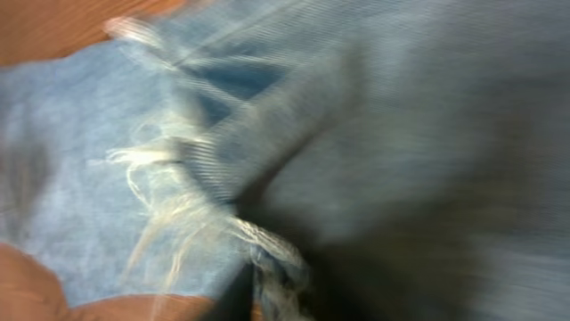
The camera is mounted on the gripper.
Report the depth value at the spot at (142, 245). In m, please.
It's 0.257 meters away.
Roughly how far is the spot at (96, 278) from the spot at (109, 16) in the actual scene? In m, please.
Best guess: 0.264 meters.
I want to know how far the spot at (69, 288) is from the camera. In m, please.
Looks like 0.348 meters.
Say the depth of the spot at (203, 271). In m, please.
0.227 meters from the camera.
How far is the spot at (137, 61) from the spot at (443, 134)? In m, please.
Best guess: 0.217 meters.
